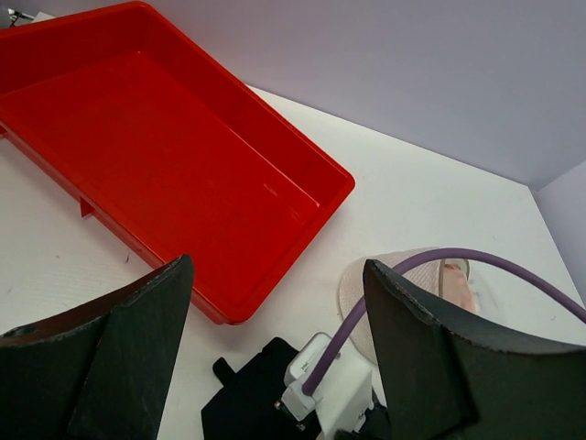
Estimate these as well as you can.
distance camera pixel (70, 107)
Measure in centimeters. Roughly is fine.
48
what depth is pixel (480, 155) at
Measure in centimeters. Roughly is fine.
83
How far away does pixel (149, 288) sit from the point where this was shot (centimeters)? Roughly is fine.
11
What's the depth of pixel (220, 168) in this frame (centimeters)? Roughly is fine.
53
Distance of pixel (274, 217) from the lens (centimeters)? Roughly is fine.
53
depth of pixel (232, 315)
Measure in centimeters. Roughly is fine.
35
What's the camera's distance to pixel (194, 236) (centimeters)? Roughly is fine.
46
